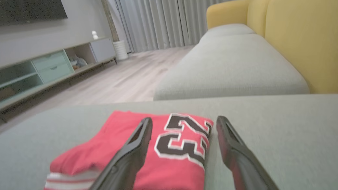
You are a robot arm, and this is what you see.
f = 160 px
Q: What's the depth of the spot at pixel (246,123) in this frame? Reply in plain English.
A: The z-distance from the camera to the spot at pixel (246,123) is 266 millimetres.
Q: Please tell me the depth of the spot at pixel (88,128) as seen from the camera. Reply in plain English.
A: The depth of the spot at pixel (88,128) is 364 millimetres.
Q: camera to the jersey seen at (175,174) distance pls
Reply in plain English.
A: By my estimate, the jersey seen at (175,174) is 162 millimetres from the camera.
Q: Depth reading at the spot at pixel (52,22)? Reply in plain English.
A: The distance between the lens and the spot at pixel (52,22) is 2414 millimetres.
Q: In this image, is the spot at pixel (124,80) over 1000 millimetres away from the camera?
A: yes
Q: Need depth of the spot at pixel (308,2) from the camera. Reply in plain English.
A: The spot at pixel (308,2) appears at a camera distance of 559 millimetres.
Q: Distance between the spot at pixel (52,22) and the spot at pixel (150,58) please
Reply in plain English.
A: The Euclidean distance from the spot at pixel (52,22) to the spot at pixel (150,58) measures 1500 millimetres.
